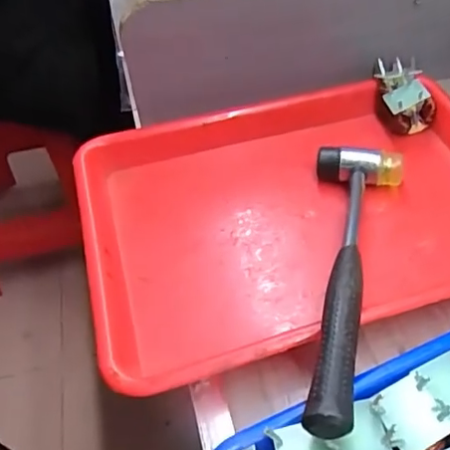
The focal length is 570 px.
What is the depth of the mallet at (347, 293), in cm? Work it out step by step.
Opposite edges: (358, 147), (342, 437)
Actual span ≈ 18.9 cm
Apparent span = √((358 - 342)² + (437 - 147)²) = 290 px
Distance from the camera = focal length · actual span / apparent span = 570 · 18.9 / 290 = 37.1 cm
